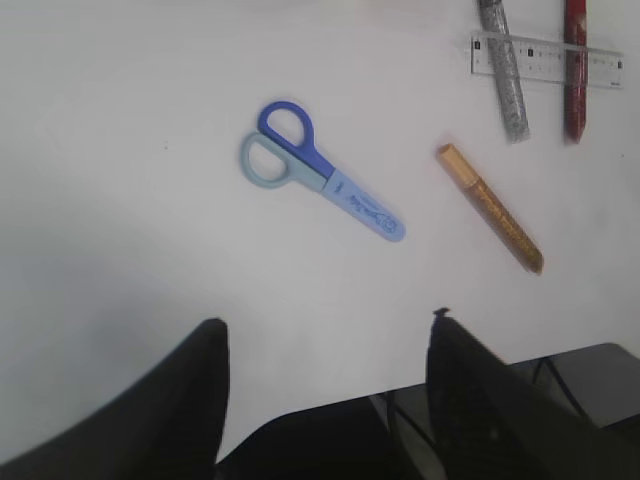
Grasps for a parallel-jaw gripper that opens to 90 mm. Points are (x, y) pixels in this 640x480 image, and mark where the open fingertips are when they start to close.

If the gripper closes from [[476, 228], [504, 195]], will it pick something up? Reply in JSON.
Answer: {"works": true}

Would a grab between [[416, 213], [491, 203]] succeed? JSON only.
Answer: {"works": false, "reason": "finger_hits_object"}

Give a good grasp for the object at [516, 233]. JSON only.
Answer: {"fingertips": [[479, 231], [504, 195]]}

